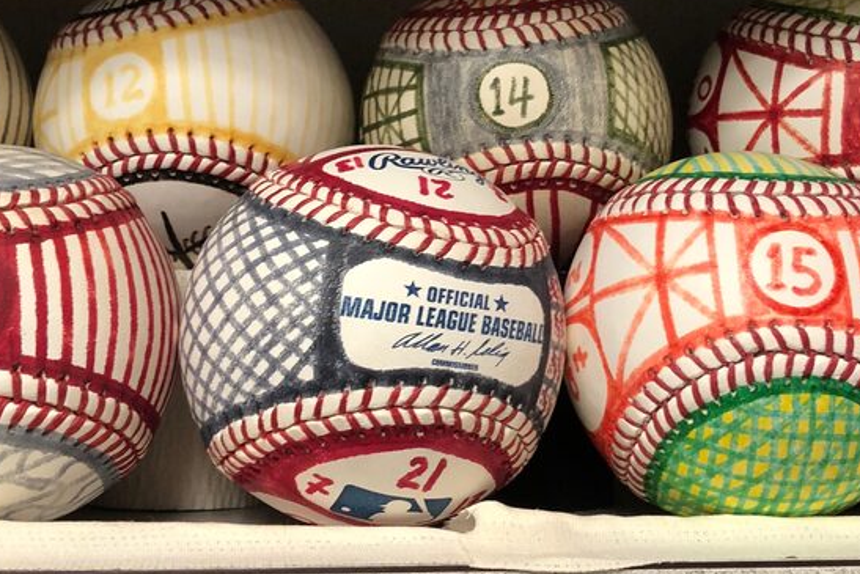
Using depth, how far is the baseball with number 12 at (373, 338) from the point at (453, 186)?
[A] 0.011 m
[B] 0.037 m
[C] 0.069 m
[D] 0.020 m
[B] 0.037 m
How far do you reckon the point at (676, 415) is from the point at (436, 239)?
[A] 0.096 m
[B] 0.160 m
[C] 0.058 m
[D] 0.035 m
[C] 0.058 m
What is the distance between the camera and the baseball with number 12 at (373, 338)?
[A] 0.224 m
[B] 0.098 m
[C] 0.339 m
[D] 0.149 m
[C] 0.339 m
